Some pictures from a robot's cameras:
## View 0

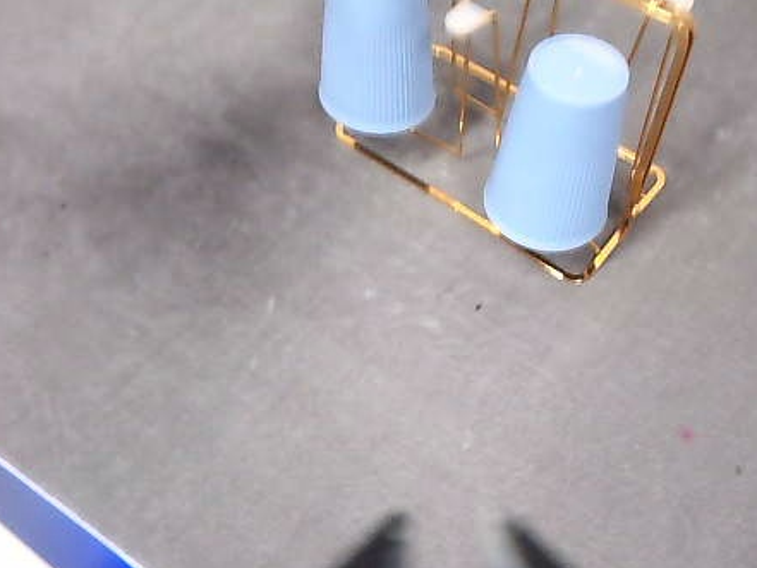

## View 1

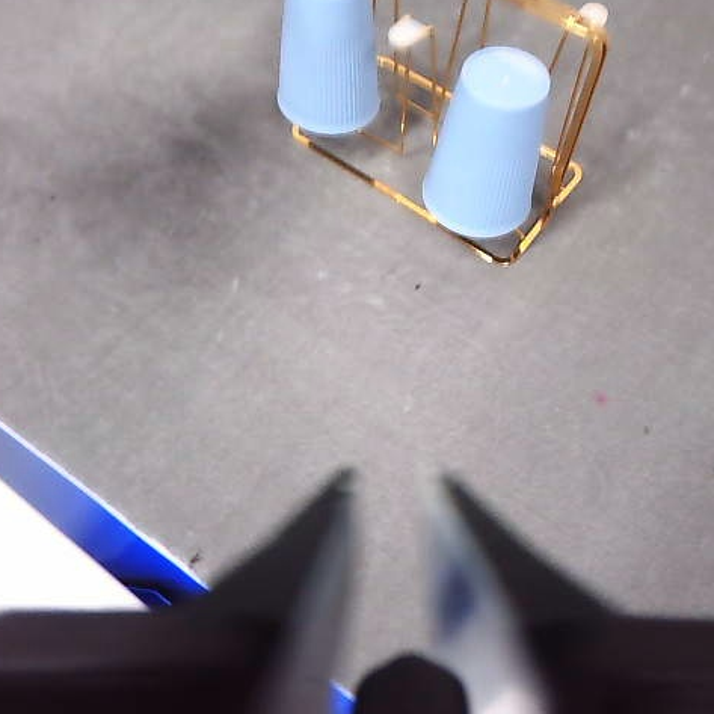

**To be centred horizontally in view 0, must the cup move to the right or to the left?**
left

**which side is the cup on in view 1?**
right

